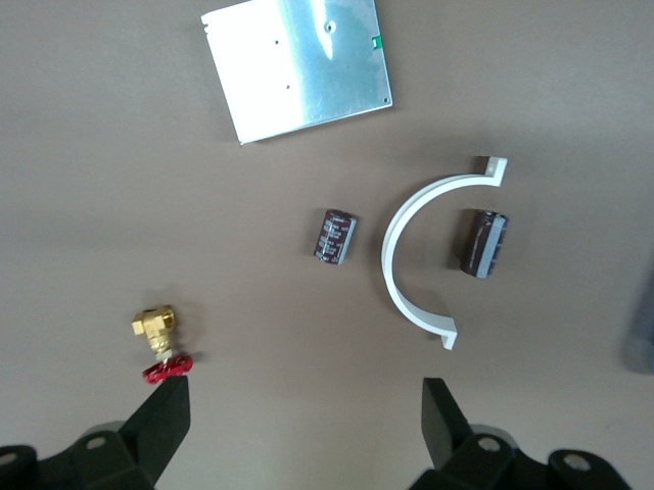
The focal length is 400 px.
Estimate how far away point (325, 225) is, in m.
0.371
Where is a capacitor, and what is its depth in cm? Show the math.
Location: (339, 224)
Endpoints: (326, 262), (343, 211)
Apparent span = √((343 − 326)² + (262 − 211)²) = 54 px
Actual span ≈ 5.1 cm
Distance from the camera = focal length × actual span / apparent span = 400 × 5.1 / 54 = 37.8 cm
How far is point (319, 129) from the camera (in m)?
0.363
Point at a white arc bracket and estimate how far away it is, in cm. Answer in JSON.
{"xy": [436, 324], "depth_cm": 40.9}
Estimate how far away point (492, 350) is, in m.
0.444
